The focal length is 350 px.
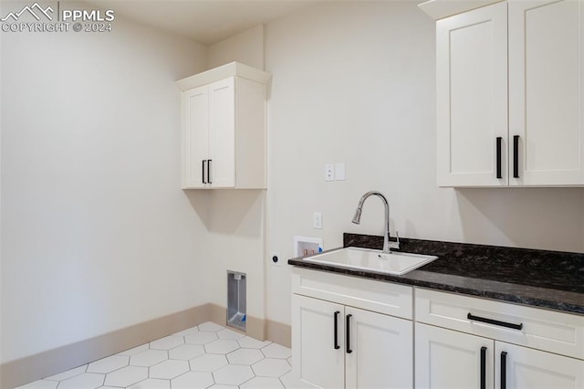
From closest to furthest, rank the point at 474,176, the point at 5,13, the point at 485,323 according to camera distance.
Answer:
the point at 485,323
the point at 474,176
the point at 5,13

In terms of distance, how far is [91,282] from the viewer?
101 inches

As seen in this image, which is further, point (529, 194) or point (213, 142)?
point (213, 142)

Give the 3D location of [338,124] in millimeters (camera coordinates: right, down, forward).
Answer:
(328, -487, 2439)

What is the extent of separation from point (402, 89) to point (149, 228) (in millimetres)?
2217

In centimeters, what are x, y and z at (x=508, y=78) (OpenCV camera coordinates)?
(95, -51, 154)

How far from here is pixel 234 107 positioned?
8.68 feet

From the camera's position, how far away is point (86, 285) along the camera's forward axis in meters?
2.53

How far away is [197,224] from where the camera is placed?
326 centimetres

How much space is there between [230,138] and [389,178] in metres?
1.22

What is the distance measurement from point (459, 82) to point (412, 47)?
57 centimetres

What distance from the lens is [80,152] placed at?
2.50 metres

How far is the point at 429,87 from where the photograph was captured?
6.72 ft

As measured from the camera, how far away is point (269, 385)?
2184 millimetres

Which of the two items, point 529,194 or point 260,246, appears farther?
point 260,246

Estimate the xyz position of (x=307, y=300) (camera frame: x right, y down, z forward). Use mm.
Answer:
(88, 584, 1920)

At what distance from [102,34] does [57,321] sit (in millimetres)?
2084

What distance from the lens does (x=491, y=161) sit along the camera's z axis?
159 cm

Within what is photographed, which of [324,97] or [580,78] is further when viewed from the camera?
[324,97]

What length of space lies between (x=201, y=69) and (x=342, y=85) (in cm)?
155

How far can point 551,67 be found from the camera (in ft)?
4.76

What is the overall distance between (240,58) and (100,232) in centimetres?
181

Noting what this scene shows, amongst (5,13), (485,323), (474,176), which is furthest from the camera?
(5,13)
